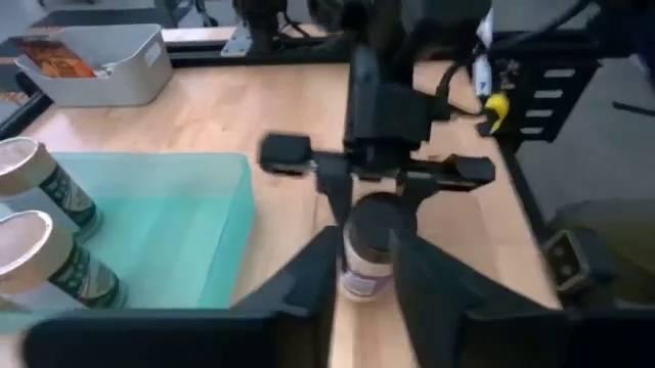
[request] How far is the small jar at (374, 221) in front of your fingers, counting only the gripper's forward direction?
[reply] about 4.3 inches
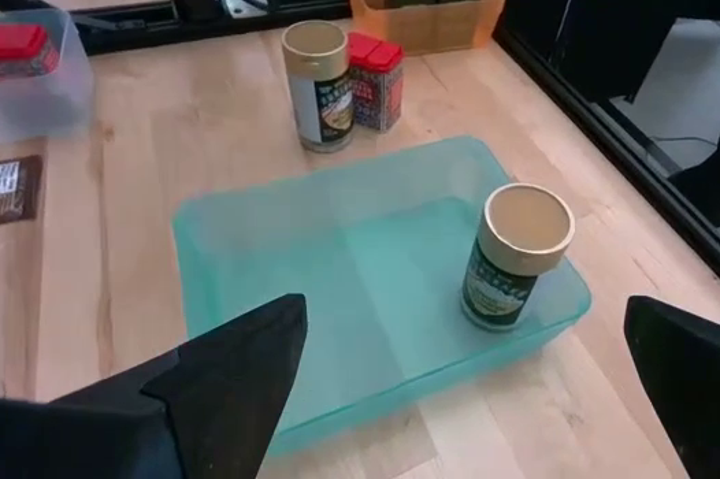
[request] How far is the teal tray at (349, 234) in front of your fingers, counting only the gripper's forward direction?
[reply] about 10.9 inches
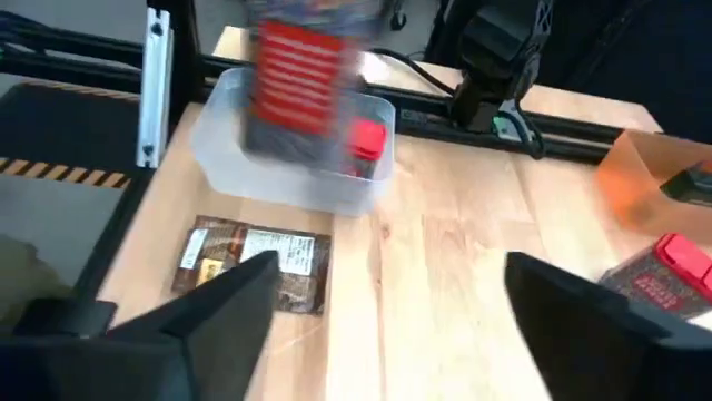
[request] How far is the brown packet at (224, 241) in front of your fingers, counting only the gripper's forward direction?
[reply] about 7.2 inches
